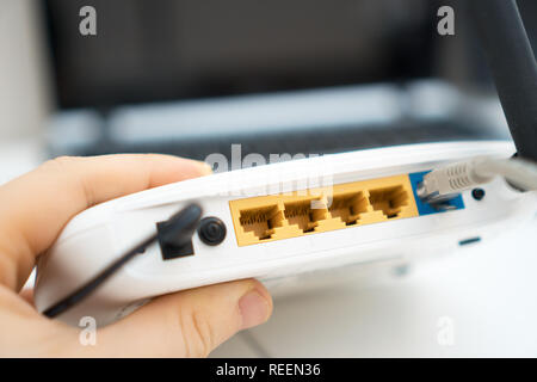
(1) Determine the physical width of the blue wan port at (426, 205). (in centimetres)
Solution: 1.3 cm
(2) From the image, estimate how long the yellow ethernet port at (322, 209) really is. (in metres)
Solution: 0.053 m
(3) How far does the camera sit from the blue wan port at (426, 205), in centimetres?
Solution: 14.9 cm
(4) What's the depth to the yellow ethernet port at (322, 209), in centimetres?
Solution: 14.6 cm
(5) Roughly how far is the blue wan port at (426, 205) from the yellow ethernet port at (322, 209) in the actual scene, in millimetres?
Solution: 31 mm
